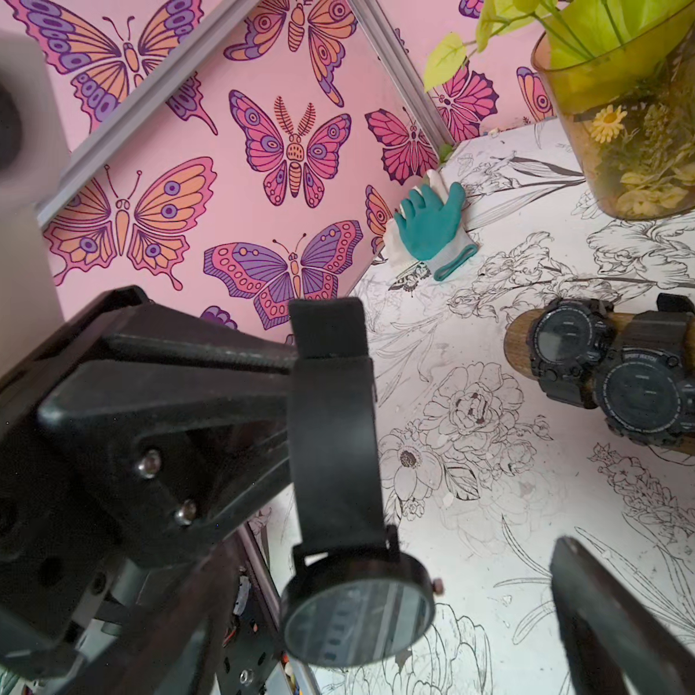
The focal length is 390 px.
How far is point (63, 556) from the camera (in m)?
0.099
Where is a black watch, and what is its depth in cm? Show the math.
Location: (571, 334)
Endpoints: (554, 399), (579, 299)
Apparent span = √((579 − 554)² + (399 − 299)²) = 103 px
Physical span ≈ 6.4 cm
Depth = focal length × physical span ÷ apparent span = 390 × 6.4 ÷ 103 = 24.2 cm
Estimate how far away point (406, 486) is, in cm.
38.9
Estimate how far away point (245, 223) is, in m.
0.657
